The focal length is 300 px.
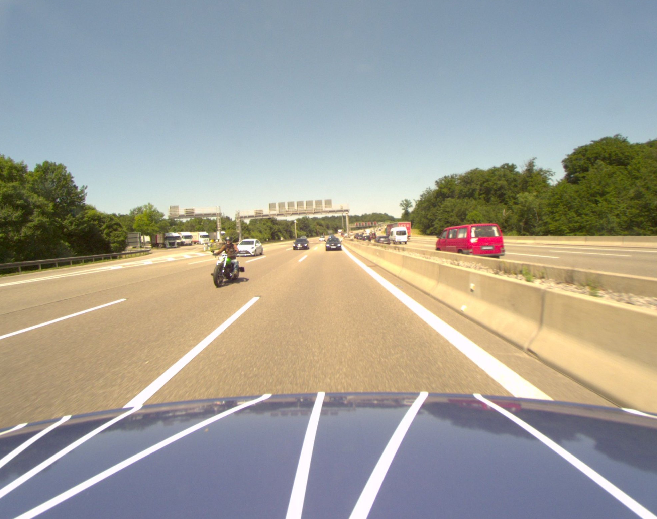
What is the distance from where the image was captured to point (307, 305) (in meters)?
7.54

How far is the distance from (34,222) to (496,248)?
120 feet

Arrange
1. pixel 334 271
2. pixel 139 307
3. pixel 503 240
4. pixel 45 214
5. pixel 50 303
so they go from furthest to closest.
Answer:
pixel 45 214 > pixel 334 271 > pixel 503 240 > pixel 50 303 > pixel 139 307

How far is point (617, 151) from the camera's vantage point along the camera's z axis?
7504cm

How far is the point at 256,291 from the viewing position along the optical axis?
9509mm

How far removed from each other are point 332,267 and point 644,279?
11.5 meters

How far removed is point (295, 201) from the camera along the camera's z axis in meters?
62.0

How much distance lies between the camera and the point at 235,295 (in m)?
8.92

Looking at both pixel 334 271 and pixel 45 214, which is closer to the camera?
pixel 334 271

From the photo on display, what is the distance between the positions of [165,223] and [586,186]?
10007cm

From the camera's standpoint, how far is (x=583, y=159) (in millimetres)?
77128

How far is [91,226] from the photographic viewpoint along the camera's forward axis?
39.2 m

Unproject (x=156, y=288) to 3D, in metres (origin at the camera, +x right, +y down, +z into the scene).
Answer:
(-6.01, 0.99, 10.51)

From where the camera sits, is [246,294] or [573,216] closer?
[246,294]

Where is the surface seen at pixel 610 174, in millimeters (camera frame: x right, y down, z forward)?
(58755, -17954, 64373)

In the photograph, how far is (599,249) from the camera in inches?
916

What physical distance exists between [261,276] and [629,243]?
29.1m

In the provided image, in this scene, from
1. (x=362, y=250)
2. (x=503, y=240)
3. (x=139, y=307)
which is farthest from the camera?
(x=362, y=250)

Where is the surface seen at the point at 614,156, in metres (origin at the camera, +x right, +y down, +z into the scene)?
(70.04, -25.36, 75.35)

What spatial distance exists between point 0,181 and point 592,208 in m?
95.6

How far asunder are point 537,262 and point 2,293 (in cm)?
1912

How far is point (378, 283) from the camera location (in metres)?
10.5

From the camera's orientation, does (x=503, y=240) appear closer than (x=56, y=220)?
Yes
